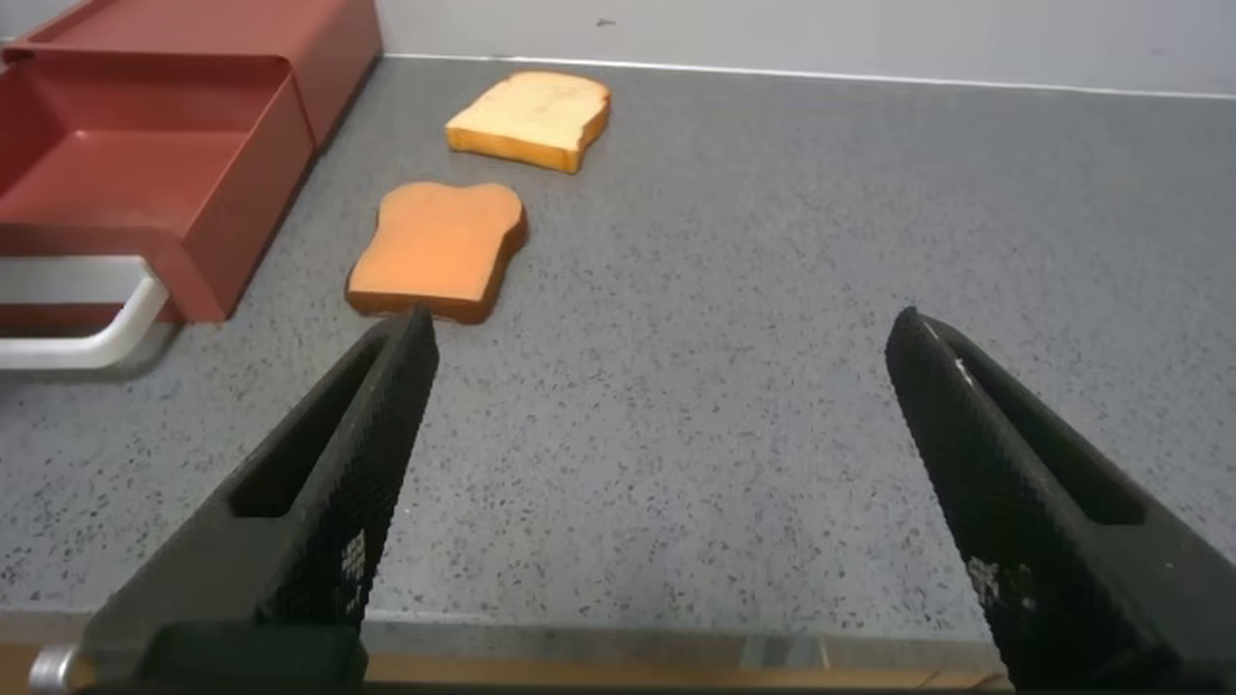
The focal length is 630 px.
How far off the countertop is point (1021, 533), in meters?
0.178
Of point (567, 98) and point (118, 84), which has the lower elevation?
point (567, 98)
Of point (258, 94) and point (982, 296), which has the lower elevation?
point (982, 296)
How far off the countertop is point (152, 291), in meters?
0.032
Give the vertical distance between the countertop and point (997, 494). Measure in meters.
0.177
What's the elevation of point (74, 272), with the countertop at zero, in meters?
0.034
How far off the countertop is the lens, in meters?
0.252
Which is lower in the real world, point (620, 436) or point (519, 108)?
point (620, 436)
